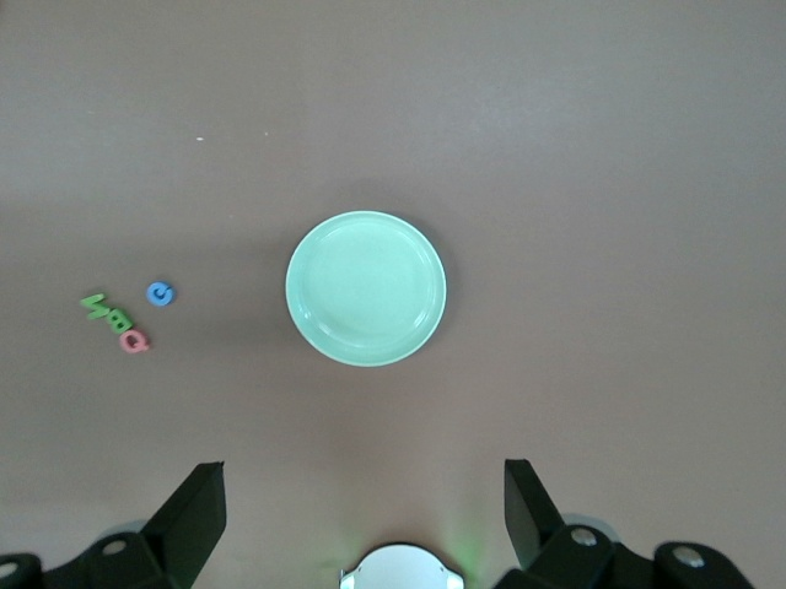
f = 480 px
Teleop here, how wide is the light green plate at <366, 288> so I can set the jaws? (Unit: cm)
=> That'd be about 19.7 cm.
